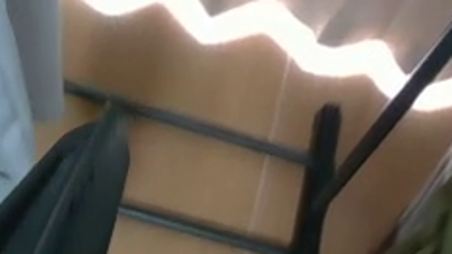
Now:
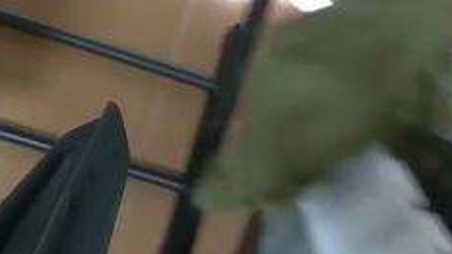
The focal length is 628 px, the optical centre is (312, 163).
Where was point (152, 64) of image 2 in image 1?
[257, 141]
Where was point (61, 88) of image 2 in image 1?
[180, 165]
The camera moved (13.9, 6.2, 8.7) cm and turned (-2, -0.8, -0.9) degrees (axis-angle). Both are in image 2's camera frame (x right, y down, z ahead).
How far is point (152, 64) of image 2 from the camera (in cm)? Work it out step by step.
Same point in image 1: (257, 141)
Lens distortion: small
With the camera's turn undone = (257, 141) rotated by (2, 0.8, 0.9) degrees = (266, 118)
Parallax in x = 266 − 152 = 114 px
Pixels from centre = 266 − 312 = -46 px
Depth = (focal length × move right − pixels from centre × move ahead) / parallax = (628 × 13.9 − (-46) × 8.7) / 114 = (8729.2 − (-400.2)) / 114 = 9129.4 / 114 = 80.1 cm
